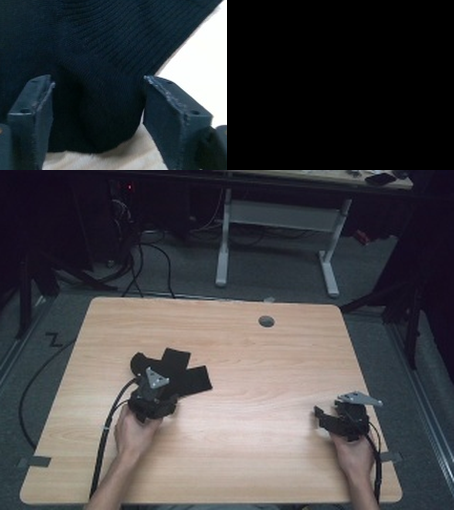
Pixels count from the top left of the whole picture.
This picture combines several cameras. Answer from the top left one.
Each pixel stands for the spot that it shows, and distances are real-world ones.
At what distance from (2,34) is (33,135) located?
6.6 centimetres

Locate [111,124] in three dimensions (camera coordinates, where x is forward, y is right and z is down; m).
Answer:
(0.097, -0.001, 0.016)

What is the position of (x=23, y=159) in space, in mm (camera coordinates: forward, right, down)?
(68, -28, 24)

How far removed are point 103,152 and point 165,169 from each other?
0.03 m

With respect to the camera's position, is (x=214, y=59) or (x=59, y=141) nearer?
(x=59, y=141)

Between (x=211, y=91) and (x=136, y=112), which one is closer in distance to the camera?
(x=136, y=112)

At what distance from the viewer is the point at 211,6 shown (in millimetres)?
152

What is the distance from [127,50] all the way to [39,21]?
0.158 ft

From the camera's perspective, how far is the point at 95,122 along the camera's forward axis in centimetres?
9.6

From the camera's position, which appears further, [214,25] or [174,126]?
[214,25]

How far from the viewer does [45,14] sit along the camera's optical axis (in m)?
0.12

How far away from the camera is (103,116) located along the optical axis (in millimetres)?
97

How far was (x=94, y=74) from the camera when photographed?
0.10 m

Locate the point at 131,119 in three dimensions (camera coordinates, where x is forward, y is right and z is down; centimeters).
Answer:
(9.9, 0.7, 1.4)

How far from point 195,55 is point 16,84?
0.329 ft

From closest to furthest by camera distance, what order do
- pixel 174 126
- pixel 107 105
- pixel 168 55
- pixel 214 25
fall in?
pixel 174 126, pixel 107 105, pixel 168 55, pixel 214 25

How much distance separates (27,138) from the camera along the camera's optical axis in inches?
2.62

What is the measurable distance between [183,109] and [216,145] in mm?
13

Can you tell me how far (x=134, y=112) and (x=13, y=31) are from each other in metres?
0.07

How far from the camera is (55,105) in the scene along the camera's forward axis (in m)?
0.10

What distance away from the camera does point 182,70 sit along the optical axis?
134 mm

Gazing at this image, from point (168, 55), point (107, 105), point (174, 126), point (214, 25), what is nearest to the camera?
point (174, 126)

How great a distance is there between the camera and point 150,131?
0.09 m
